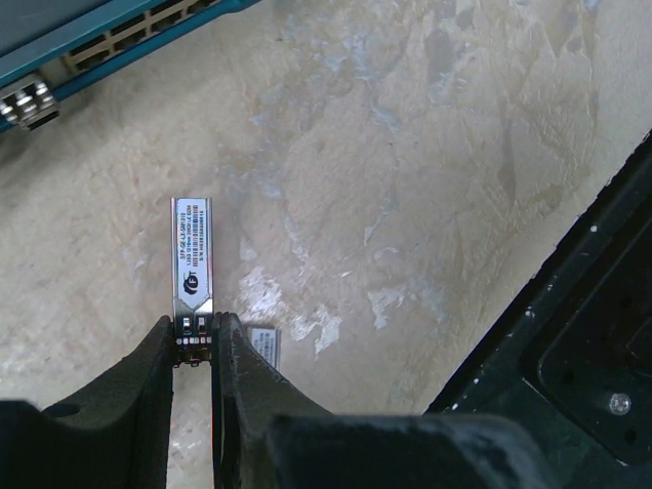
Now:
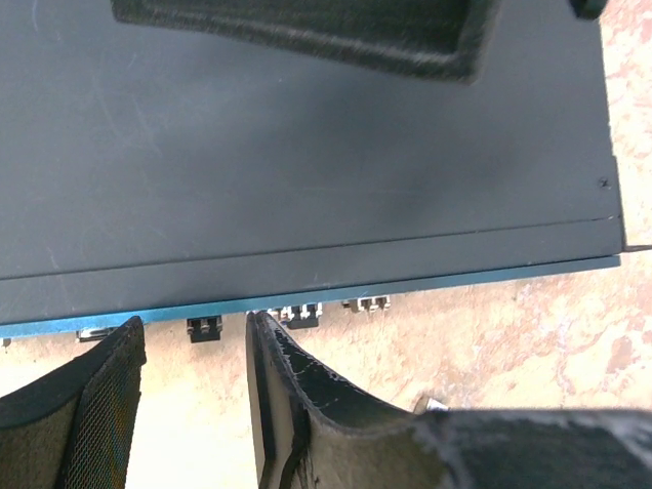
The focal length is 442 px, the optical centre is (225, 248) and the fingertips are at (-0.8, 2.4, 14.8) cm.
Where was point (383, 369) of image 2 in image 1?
[148, 192]
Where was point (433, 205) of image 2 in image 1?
out of view
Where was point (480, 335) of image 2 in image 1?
[254, 101]
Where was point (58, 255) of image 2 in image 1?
out of view
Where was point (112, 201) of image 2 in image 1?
out of view
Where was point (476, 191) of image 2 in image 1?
out of view
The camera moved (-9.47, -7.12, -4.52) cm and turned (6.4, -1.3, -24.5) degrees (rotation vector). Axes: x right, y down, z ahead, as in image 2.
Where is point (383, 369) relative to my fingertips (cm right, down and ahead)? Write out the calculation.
Match in image 1: (148, 192)
Lens distortion: small
Without the rotation = (148, 192) rotated by (-6.4, 1.3, 24.5) degrees = (178, 216)
Parallax in x = 178 - 383 = -205 px
Pixels from centre = 178 - 225 = -47 px
Depth = (focal length * move right - pixels from centre * move ahead) / parallax = (442 * (-9.47) - (-47) * (-4.52)) / (-205) = (-4185.74 - 212.44) / (-205) = -4398.18 / (-205) = 21.5 cm
Right of the camera = (x - centre x) * depth / focal length = (383 - 225) * 21.5 / 442 = 7.7 cm
Down from the camera = (y - centre y) * depth / focal length = (369 - 248) * 21.5 / 442 = 5.9 cm
Offset = (right, down, depth) - fingertips = (7.7, 5.9, 21.5) - (-0.8, 2.4, 14.8) = (8.5, 3.5, 6.7) cm
Between the fingers? no
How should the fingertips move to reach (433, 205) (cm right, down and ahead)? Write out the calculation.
Match in image 1: out of view, so can't triangulate
Depth ~ 17.2 cm
Right of the camera = (x - centre x) * depth / focal length = (433 - 225) * 17.2 / 442 = 8.1 cm
Down from the camera = (y - centre y) * depth / focal length = (205 - 248) * 17.2 / 442 = -1.7 cm
Offset = (right, down, depth) - fingertips = (8.1, -1.7, 17.2) - (-0.8, 2.4, 14.8) = (8.9, -4.1, 2.4) cm
Between the fingers? no
